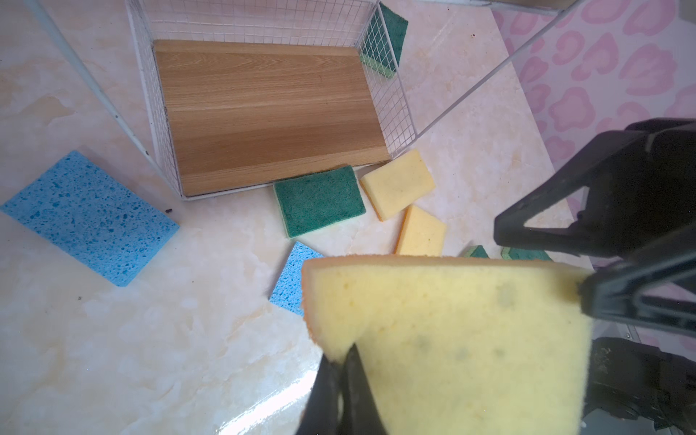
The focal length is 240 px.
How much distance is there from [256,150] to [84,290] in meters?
0.221

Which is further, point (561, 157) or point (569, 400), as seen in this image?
point (561, 157)

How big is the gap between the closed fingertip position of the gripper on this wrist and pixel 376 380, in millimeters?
17

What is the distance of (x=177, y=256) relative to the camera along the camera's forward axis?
27.4 cm

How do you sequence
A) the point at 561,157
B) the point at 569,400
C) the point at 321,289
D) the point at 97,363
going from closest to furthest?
the point at 321,289 → the point at 569,400 → the point at 97,363 → the point at 561,157

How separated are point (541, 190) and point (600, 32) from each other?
0.653 meters

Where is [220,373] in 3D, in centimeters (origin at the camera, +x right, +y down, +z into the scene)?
(-13.2, 16.1, 26.8)

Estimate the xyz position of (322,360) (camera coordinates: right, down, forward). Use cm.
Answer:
(-0.6, 4.6, 8.3)

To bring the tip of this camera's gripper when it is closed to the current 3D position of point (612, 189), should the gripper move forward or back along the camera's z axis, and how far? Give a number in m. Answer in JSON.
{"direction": "forward", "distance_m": 0.032}

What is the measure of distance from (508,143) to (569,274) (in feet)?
1.760

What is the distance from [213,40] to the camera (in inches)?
12.84

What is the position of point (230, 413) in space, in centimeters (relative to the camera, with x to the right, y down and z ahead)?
(-11.9, 20.0, 26.4)

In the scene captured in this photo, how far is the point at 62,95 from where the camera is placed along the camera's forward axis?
0.869 ft

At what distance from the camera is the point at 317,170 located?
0.341 meters

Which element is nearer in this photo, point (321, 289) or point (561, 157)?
point (321, 289)

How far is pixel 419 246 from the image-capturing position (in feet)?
1.217

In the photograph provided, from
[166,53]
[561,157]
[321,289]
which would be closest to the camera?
[321,289]

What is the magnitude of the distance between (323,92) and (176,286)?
1.011 feet

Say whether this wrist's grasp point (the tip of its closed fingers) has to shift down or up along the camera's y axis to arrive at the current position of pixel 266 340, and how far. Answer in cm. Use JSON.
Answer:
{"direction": "down", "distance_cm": 8.7}

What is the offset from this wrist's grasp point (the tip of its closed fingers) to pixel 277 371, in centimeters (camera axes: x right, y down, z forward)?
(-7.4, 12.1, 19.2)

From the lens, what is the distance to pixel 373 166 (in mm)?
392

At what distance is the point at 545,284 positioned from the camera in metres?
0.094

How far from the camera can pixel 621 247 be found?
0.456ft

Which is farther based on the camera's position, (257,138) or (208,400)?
(257,138)

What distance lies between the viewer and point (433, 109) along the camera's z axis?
46.5cm

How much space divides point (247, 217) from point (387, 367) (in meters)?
0.265

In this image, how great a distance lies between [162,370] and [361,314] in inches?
11.06
